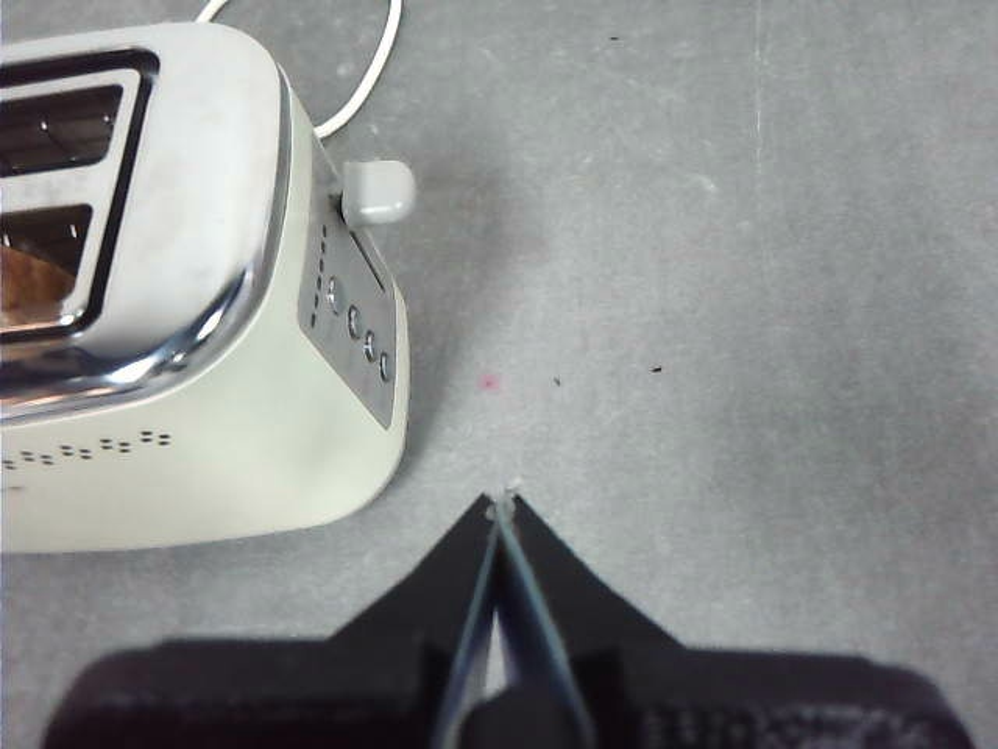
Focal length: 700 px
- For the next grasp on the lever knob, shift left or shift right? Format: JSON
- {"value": "left"}
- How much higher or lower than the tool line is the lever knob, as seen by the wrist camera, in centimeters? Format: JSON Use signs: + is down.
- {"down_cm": -3.9}
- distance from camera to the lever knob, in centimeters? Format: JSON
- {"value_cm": 27.6}
